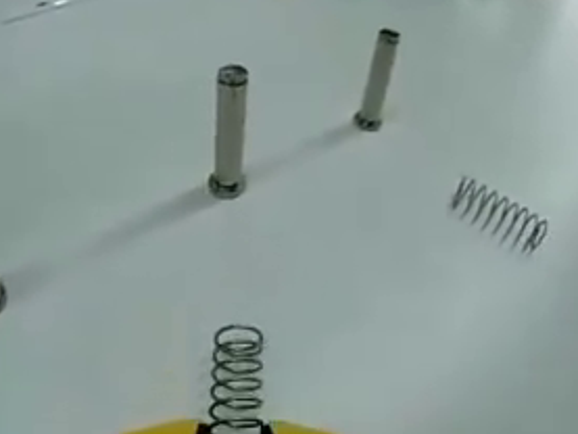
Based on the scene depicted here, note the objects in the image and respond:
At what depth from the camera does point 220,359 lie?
0.14 meters

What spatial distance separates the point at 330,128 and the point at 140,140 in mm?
105

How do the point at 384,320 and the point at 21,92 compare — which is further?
the point at 21,92

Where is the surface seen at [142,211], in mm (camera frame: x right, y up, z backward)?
(-63, 2, -182)

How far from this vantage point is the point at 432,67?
340mm

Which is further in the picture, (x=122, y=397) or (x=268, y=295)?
(x=268, y=295)

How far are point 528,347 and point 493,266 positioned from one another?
43mm

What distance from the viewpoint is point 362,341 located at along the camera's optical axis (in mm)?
154

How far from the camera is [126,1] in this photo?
0.38 metres

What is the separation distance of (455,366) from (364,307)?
0.140ft

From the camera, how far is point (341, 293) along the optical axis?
16.8cm

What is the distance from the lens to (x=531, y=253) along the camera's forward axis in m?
0.20

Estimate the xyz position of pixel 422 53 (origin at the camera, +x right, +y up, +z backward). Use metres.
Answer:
(0.121, 0.144, -0.361)

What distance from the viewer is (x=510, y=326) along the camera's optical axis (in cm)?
16.6

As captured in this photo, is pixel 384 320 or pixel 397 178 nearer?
pixel 384 320

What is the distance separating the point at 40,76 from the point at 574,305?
0.35 metres

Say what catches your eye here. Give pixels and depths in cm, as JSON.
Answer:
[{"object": "held spring", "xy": [236, 401], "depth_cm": 13.1}]

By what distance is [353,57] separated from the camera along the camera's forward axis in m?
0.33
